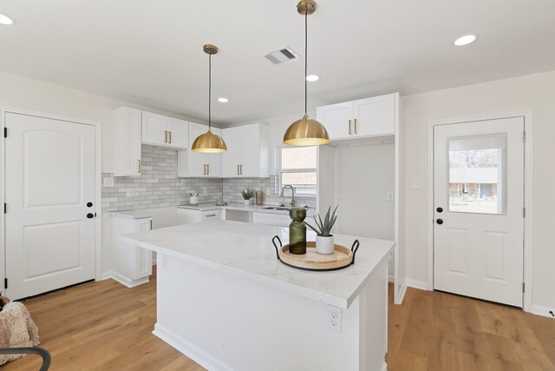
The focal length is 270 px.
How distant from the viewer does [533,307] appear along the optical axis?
2717mm

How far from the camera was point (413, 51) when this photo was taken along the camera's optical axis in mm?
2260

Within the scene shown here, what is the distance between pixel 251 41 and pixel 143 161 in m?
2.71

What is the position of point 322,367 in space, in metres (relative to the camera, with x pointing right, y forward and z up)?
(0.25, 1.48, -1.00)

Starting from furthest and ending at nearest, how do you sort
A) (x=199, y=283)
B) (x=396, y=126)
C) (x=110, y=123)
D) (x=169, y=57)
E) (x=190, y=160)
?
1. (x=190, y=160)
2. (x=110, y=123)
3. (x=396, y=126)
4. (x=169, y=57)
5. (x=199, y=283)

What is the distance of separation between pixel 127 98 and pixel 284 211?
2.64m

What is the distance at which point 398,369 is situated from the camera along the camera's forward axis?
191 centimetres

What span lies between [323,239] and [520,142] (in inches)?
105

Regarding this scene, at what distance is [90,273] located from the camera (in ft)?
11.3

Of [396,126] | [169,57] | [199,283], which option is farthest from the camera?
[396,126]

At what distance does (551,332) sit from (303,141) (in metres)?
2.82

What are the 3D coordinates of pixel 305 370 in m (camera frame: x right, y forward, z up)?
(0.16, 1.53, -1.06)

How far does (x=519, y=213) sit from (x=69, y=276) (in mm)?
5167

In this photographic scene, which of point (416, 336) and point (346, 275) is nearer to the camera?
point (346, 275)

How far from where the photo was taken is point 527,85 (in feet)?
8.96

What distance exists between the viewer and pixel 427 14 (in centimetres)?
178

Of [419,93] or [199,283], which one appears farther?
[419,93]

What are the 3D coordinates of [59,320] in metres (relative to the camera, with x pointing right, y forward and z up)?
(-2.09, 2.55, -1.29)

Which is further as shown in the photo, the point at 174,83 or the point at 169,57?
the point at 174,83

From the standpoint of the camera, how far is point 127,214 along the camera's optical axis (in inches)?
139

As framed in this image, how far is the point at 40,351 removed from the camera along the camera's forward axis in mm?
928

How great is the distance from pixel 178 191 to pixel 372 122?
3.26 m

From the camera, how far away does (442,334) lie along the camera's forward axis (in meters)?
2.35
